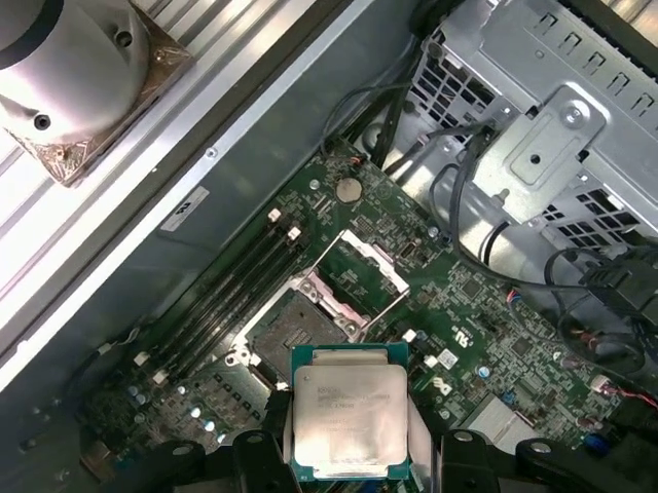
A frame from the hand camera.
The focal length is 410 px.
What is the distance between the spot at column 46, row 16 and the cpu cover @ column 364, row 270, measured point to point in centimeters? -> 27 centimetres
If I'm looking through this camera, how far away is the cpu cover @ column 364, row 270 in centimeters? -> 32 centimetres
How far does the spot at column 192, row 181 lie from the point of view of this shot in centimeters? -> 18 centimetres
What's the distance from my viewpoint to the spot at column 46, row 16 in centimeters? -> 26 centimetres
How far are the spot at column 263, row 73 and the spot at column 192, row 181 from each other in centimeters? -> 6 centimetres
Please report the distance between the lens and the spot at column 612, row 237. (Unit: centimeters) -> 28 centimetres
